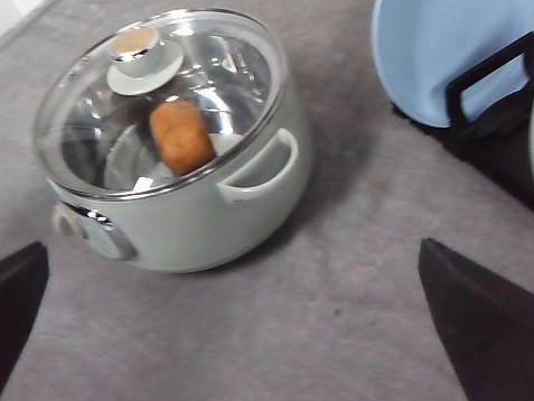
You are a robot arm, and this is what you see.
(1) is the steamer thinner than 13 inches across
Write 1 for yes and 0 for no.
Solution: 1
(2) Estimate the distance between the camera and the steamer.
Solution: 16.3 inches
